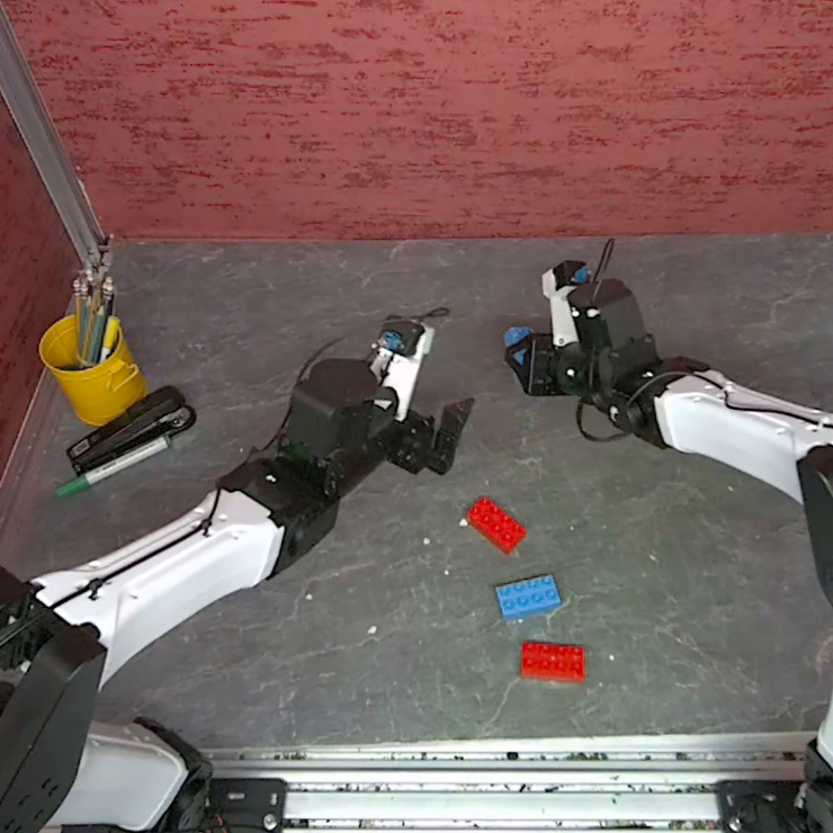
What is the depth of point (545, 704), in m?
0.827
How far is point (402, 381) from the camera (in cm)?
74.6
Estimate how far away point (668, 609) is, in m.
0.891
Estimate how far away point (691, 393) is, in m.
0.686
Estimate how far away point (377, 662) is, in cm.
85.0
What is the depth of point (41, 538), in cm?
93.9
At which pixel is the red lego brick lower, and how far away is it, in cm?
(538, 661), 83.8 cm
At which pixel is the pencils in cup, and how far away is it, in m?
(95, 308), 0.944 m
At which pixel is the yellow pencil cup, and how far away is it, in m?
(99, 392), 0.978 m
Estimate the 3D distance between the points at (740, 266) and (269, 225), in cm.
71.3
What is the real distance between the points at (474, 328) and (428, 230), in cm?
19.7
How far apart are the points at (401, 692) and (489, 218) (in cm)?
67.6
